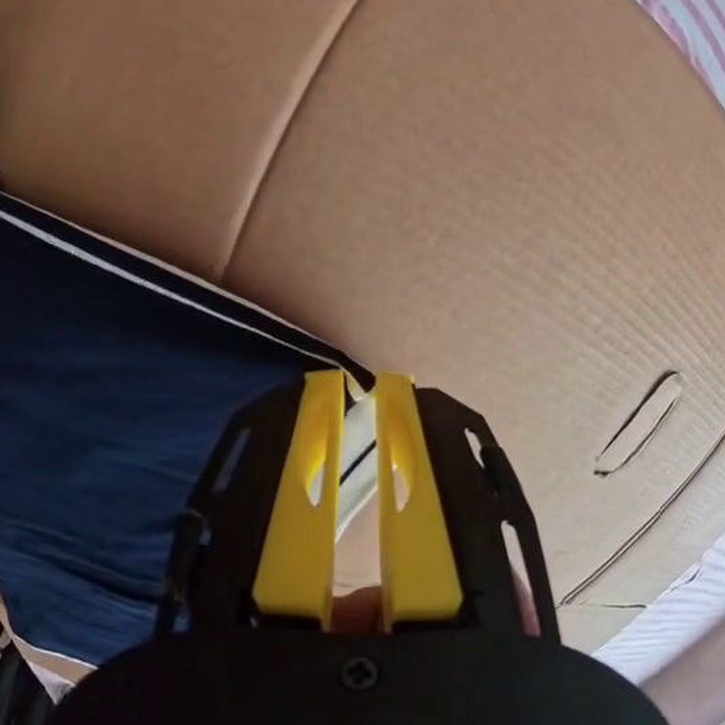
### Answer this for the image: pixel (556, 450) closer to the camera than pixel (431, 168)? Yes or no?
no

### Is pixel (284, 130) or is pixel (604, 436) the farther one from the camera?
It would be pixel (604, 436).

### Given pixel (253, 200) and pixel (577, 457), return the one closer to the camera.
Pixel (253, 200) is closest.

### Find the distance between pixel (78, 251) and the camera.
23.7 cm from the camera.

